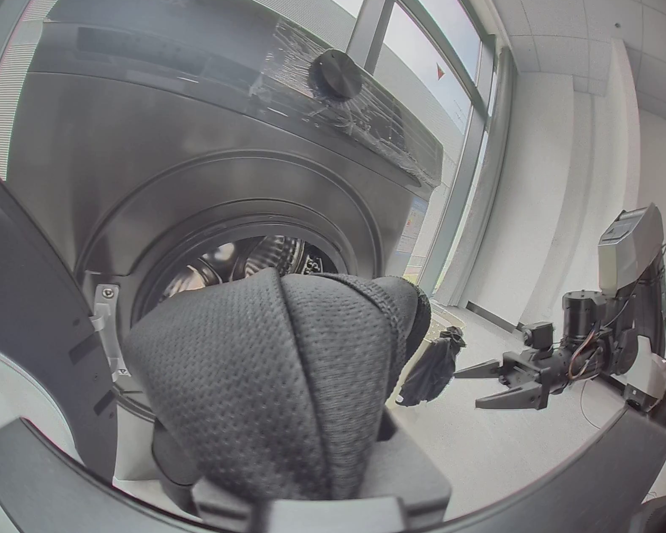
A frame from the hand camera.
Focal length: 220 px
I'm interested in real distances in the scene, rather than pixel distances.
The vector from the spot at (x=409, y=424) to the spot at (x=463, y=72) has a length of 235.7 centimeters.
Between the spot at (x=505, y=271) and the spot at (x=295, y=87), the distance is 247.3 centimeters.
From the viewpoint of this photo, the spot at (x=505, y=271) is 189.2 centimeters away.
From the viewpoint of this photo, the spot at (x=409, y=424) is 71.3 centimeters away.
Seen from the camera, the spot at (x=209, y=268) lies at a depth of 47.3 centimeters.
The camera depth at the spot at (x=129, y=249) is 15.3 centimeters.
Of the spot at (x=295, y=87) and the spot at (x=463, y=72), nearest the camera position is the spot at (x=295, y=87).
